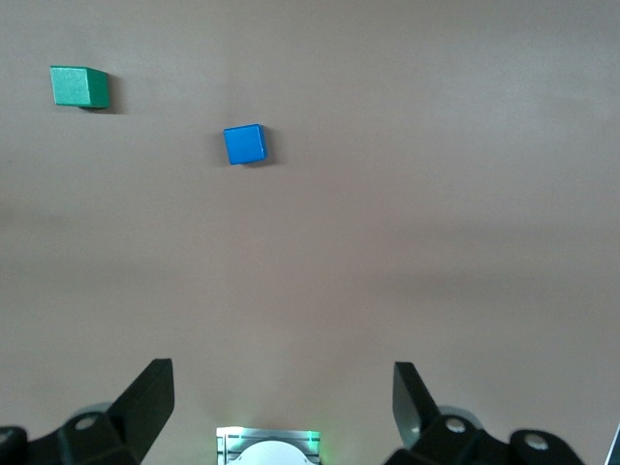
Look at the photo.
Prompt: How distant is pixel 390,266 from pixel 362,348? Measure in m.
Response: 0.156 m.

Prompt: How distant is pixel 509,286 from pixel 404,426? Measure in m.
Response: 0.580 m.

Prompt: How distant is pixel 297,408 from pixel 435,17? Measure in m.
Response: 0.675 m.

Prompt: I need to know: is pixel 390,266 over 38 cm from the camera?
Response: Yes.

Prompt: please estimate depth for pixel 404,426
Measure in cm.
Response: 13.0 cm.

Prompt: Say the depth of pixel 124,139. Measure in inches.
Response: 22.1 in.

